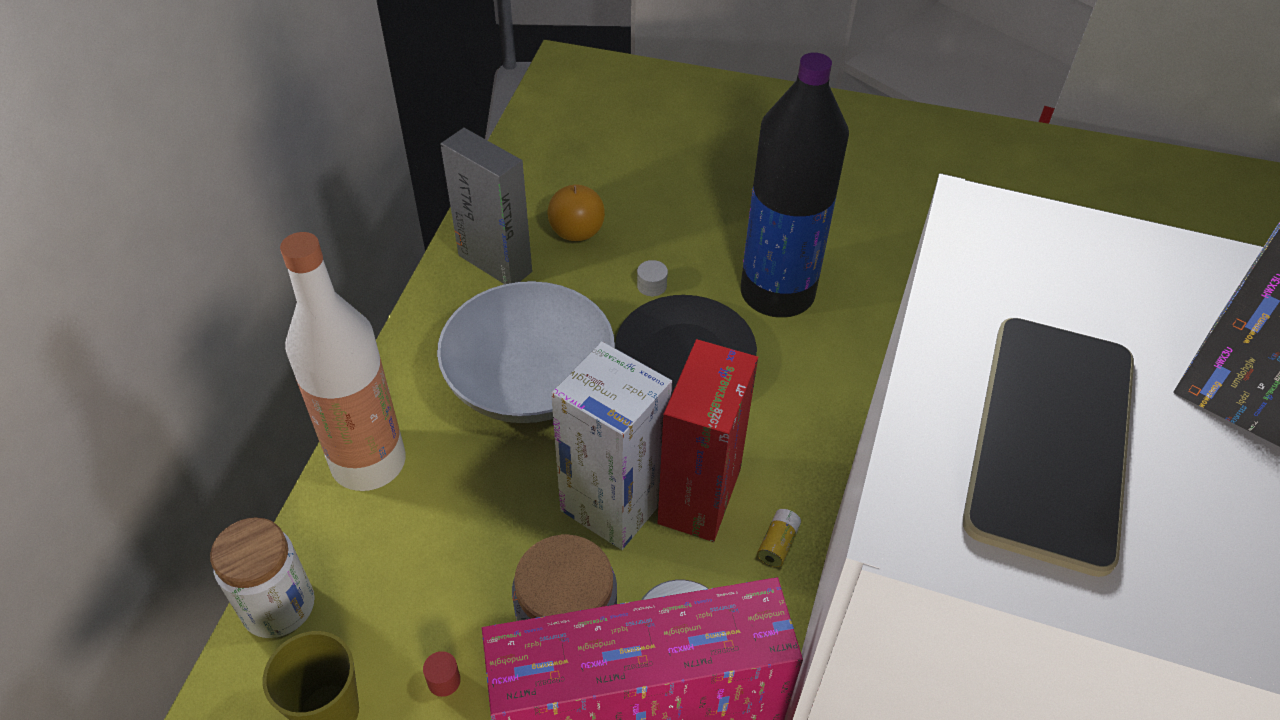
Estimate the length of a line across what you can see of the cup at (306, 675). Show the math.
Physical span: about 7.8 cm
Endpoints: (263, 675), (354, 675)
Apparent span = 354 - 263 = 91 px
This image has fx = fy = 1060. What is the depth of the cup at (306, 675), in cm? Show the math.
Depth = focal length * physical span / apparent span = 1060 * 7.8 / 91 = 90.9 cm
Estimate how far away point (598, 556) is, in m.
0.857
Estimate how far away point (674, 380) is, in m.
1.146
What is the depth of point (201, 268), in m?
1.293
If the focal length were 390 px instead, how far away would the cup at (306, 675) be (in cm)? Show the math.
Depth = focal length * physical span / apparent span = 390 * 7.8 / 91 = 33.4 cm
